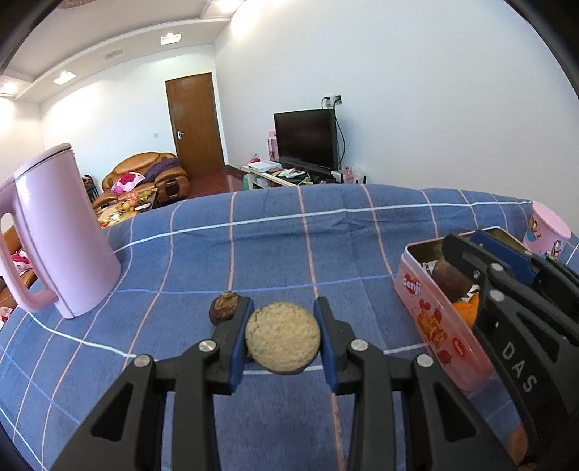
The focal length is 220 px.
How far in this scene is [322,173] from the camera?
1.485m

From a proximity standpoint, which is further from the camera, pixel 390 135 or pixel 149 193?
pixel 149 193

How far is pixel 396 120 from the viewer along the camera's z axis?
100.3 cm

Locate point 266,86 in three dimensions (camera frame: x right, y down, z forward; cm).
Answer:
(-18.8, -178.8, 197.4)

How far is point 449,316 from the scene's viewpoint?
122 mm

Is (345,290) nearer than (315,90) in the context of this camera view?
Yes

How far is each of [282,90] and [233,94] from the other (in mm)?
1497

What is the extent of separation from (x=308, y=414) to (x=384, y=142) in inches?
55.48

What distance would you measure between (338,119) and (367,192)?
4.686 ft

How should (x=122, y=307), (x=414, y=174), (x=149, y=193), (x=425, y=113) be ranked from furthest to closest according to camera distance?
(x=149, y=193), (x=414, y=174), (x=425, y=113), (x=122, y=307)

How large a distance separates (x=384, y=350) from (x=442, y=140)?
3.828ft

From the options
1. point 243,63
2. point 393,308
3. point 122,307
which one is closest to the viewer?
point 393,308

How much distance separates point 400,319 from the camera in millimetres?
176

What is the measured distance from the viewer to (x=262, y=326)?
0.303 feet

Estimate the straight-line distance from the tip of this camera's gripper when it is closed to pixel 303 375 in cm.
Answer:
6.3

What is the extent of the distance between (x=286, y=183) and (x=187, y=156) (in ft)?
9.693

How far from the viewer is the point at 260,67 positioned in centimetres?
190.7

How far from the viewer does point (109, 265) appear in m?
0.248

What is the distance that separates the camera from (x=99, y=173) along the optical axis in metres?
2.737

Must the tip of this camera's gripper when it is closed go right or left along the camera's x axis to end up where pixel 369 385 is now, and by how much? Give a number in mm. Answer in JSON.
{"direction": "right", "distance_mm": 28}

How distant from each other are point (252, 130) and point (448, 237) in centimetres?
301.2

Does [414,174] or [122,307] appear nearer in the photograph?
[122,307]

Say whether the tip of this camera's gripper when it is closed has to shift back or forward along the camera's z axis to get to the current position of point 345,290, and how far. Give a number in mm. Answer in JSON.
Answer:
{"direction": "forward", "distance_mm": 83}

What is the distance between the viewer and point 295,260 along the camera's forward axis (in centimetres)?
24.9

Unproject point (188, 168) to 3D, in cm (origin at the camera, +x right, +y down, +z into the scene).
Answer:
(-177.8, -148.4, 370.4)

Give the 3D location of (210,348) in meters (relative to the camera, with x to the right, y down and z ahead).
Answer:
(-0.027, 0.037, 0.074)

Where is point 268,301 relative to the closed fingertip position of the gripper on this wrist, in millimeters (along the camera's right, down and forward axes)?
(-14, 17, 82)
